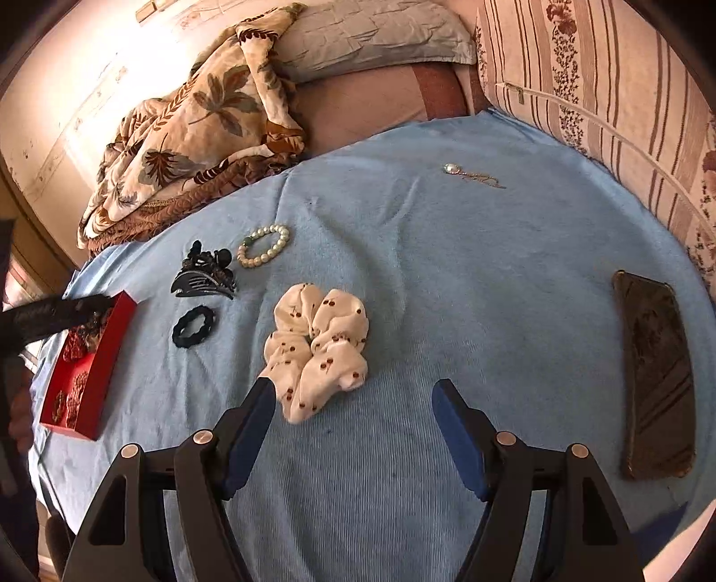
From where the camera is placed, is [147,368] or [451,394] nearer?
[451,394]

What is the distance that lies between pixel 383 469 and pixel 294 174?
0.455 metres

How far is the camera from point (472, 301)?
0.187 m

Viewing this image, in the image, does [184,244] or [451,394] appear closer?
[451,394]

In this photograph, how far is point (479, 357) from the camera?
161 millimetres

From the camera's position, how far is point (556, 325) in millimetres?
154

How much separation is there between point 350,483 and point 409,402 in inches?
2.40

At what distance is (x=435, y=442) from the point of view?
5.47 inches

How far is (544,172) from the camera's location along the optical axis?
0.850ft

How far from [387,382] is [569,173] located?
35.7 centimetres

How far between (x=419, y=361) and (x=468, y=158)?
303 mm

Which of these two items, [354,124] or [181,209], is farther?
[181,209]

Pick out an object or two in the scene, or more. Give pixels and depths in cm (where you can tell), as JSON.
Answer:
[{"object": "white cherry-print scrunchie", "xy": [320, 352], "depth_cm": 16.9}, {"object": "blue cloth", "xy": [448, 269], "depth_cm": 21.2}, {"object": "red box", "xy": [96, 358]}, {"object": "pearl bracelet", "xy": [264, 245]}, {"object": "pendant chain", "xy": [475, 176]}]

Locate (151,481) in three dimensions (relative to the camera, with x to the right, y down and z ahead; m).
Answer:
(-0.061, 0.052, 0.054)

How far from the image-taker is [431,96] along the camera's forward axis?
0.422 meters

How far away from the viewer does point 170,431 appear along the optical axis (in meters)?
0.189

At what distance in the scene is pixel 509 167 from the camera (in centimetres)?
28.1

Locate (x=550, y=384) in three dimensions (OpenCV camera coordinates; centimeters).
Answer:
(12.1, 4.7, 13.3)
